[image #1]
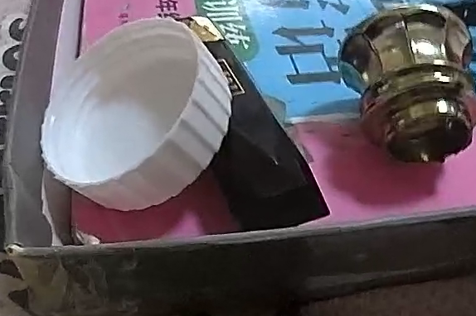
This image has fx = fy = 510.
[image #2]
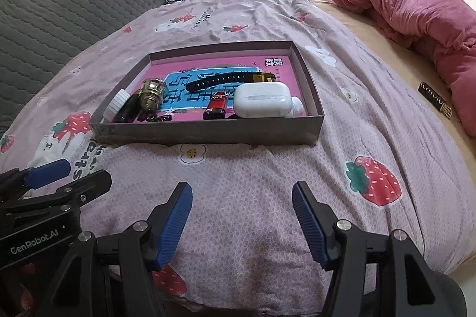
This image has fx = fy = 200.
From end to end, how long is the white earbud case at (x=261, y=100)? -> 5.7 centimetres
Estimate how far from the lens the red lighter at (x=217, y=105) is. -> 22.3 centimetres
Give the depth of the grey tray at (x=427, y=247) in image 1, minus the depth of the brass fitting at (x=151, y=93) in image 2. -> -13.5 centimetres
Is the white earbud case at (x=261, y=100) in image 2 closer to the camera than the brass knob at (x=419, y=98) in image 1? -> no
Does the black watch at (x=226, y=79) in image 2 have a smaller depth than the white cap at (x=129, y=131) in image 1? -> no
